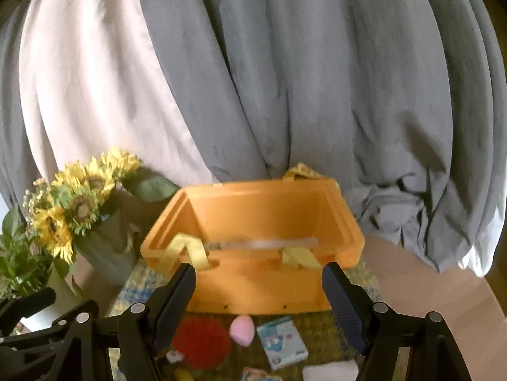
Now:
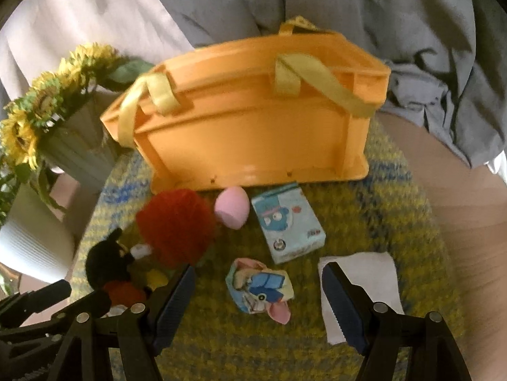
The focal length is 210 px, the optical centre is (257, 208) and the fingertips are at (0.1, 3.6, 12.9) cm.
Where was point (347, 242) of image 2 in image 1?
[324, 355]
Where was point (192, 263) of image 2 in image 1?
[212, 367]
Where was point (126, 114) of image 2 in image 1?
[166, 260]
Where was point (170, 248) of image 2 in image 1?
[196, 357]
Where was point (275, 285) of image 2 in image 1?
out of view
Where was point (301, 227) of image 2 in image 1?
[292, 348]
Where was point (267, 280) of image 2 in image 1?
out of view
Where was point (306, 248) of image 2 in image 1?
[294, 361]
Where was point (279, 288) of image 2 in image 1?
out of view
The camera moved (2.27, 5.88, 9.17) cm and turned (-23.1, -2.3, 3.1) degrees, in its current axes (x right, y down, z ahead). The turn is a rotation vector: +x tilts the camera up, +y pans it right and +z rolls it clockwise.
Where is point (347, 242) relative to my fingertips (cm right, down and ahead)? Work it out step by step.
Match in image 1: (324, 355)
Lens distortion: too large to triangulate
Depth: about 19.2 cm
Right of the camera: about 8.9 cm
Down from the camera: about 3.4 cm
Offset = (right, down, depth) - fingertips = (8.9, 3.4, 19.2) - (0.1, 3.6, 12.9) = (8.8, -0.2, 6.3) cm
Between the fingers? no
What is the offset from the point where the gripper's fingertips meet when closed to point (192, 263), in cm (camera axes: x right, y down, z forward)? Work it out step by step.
Match in image 1: (212, 367)
Lens distortion: too large to triangulate
Depth: about 18.5 cm
Right of the camera: about -6.1 cm
Down from the camera: about 5.1 cm
Offset = (right, down, depth) - fingertips = (-6.1, 5.1, 18.5) - (0.1, 3.6, 12.9) = (-6.2, 1.5, 5.6) cm
Between the fingers? no
